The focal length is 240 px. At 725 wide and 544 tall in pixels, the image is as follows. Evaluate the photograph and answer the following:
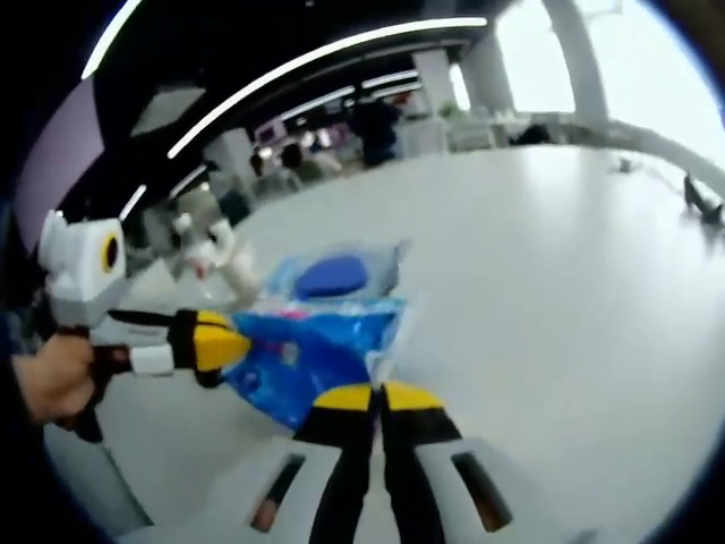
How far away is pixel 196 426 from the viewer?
177 millimetres

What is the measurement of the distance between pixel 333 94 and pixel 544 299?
5.751 m

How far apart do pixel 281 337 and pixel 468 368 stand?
0.146m

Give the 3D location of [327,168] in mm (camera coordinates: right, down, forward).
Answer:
(-471, -1117, 2281)

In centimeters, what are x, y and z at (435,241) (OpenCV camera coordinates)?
(9.1, -5.1, 34.3)

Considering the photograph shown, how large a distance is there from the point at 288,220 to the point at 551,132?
251.7 centimetres

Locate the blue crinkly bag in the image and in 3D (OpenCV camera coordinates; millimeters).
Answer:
[312,351], at (-41, 50, 150)

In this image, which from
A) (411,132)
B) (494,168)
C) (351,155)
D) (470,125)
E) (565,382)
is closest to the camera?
(565,382)

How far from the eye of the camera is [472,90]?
3.959 m

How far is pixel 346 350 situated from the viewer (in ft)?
0.432

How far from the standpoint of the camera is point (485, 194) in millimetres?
440

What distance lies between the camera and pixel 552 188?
0.391 m

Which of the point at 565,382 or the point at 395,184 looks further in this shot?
the point at 395,184

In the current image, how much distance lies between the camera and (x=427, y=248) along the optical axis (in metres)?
0.334

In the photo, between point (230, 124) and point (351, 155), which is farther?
point (230, 124)

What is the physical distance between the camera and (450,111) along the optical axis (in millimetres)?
2512

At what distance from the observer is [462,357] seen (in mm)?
184

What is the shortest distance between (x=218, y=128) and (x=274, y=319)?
6.146 metres
